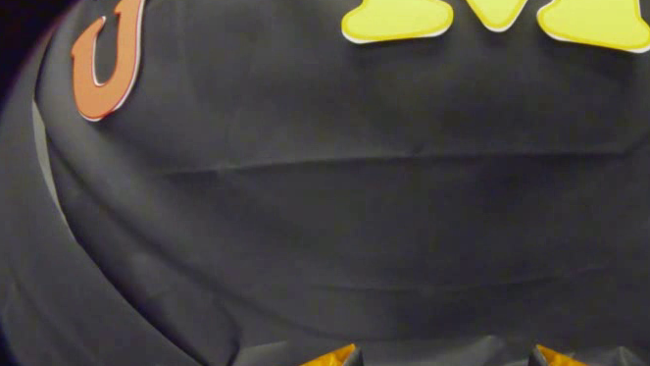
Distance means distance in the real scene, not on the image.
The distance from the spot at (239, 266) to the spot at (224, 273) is 5 cm.
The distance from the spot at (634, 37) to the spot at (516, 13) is 14 cm.
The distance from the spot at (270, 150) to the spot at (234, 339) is 43 cm.
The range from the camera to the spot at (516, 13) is 22 cm.
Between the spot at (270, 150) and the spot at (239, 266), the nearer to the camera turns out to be the spot at (270, 150).
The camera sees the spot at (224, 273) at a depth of 53 cm.
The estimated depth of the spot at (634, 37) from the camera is 18 cm.
